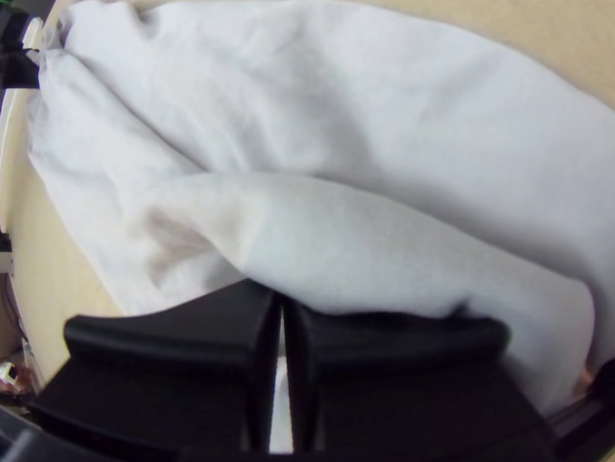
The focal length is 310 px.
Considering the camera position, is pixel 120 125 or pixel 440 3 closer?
pixel 440 3

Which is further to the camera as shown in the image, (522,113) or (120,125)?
(120,125)

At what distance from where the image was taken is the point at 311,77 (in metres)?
0.106

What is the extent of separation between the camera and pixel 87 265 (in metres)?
0.201

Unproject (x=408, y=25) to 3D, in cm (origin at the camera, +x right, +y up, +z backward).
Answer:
(3.7, 7.1, -8.9)

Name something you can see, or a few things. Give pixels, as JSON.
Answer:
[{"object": "t-shirt", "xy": [393, 248]}]

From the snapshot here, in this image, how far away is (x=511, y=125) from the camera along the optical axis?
8.0cm

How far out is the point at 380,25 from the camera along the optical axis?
0.093 metres

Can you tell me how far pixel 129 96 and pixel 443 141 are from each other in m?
0.184

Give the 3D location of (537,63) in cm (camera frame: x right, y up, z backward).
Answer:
(7.9, 5.2, -7.1)

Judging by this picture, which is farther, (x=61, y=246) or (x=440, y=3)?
(x=61, y=246)

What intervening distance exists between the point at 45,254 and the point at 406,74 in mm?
392

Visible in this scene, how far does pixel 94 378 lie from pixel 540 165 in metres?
0.121

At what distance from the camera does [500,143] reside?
0.083 metres

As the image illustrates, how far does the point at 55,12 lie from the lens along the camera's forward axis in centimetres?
33.7

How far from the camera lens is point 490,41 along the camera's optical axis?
78mm

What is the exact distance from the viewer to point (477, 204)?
8.8cm

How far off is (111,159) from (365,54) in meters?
0.160
